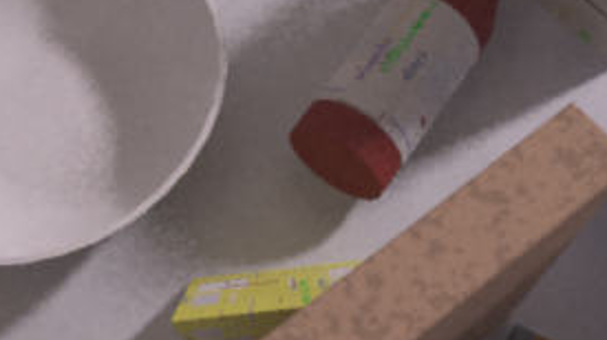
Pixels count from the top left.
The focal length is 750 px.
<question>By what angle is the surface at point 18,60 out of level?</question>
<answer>Approx. 5°.</answer>
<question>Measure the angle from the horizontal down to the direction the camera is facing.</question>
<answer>Approx. 64°.</answer>
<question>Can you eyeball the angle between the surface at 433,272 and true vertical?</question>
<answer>Approx. 90°.</answer>
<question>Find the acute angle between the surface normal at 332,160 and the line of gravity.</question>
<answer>Approx. 90°.</answer>
